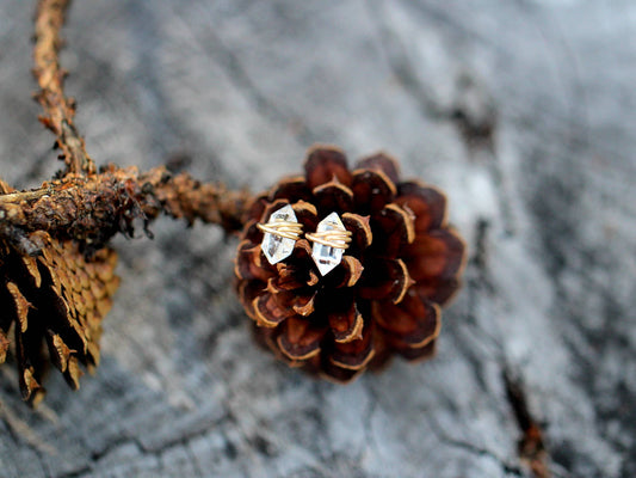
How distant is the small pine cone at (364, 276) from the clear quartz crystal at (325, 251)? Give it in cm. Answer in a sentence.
The estimated distance from the small pine cone at (364, 276) to the clear quartz crystal at (325, 251) is 1.1 centimeters.
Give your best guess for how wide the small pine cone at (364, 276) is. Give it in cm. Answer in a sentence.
To fit around the small pine cone at (364, 276), the fingers should spread 3.8 centimeters.
